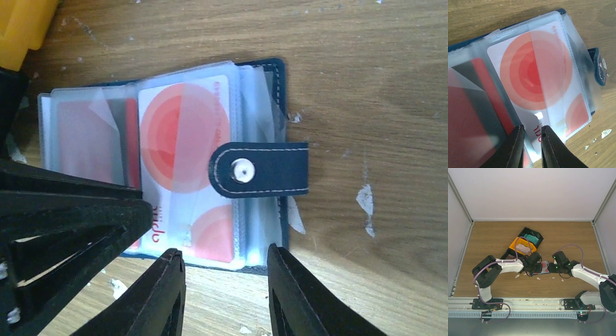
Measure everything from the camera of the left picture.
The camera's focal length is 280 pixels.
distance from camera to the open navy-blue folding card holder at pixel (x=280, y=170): 11.0 centimeters
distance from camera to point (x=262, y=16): 13.1 centimeters
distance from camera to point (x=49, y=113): 15.7 centimeters
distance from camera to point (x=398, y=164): 11.3 centimeters
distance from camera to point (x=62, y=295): 11.2 centimeters
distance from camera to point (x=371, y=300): 12.0 centimeters
